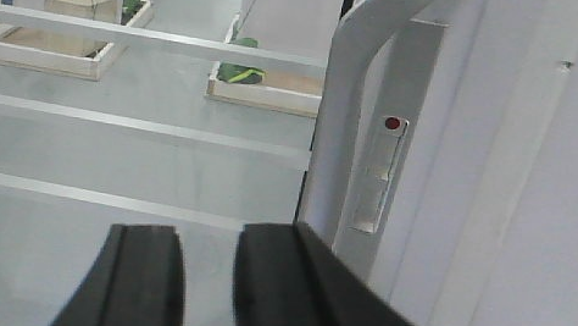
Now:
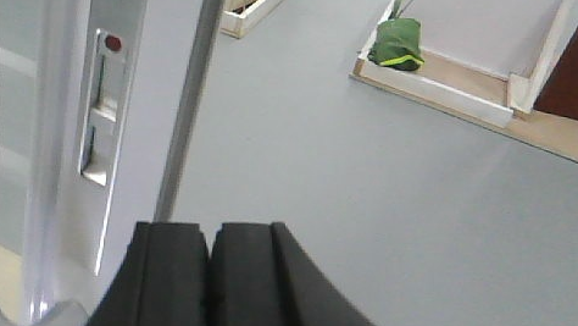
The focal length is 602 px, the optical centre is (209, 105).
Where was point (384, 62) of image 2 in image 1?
[232, 79]
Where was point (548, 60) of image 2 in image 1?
hidden
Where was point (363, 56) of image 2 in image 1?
[213, 77]
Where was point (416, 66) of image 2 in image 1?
[259, 78]
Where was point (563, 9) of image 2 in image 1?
hidden
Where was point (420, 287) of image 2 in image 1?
hidden
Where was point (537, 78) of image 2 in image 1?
hidden
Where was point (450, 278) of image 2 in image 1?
hidden
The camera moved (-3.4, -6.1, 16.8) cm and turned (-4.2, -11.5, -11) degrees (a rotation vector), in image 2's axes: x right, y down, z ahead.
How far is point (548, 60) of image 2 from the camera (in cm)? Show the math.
Same point in image 1: hidden, so can't triangulate
Depth by eye ≈ 239.1 cm
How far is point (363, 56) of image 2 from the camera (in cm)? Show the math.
Same point in image 1: (213, 77)
Lens distortion: small
With the camera's turn undone = (213, 77) rotated by (4.2, 11.5, 11) degrees = (345, 45)
Parallax in x = 345 − 363 = -18 px
Pixels from centre = 345 − 209 = 136 px
Depth = (focal length × move right − pixels from centre × move ahead) / parallax = (602 × (-3.4) − 136 × 16.8) / (-18) = (-2046.8 − 2284.8) / (-18) = -4331.6 / (-18) = 240.6 cm
